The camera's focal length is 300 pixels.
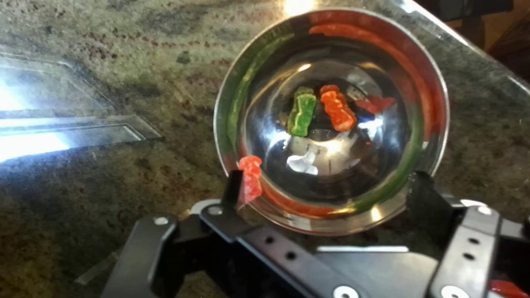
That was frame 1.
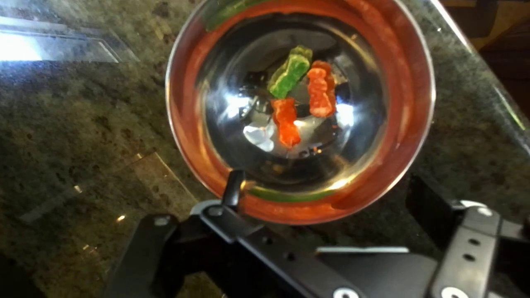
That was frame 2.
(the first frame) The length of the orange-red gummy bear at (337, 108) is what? Somewhere around 1.2in.
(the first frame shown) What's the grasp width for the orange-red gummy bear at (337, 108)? That'd be about 0.5in.
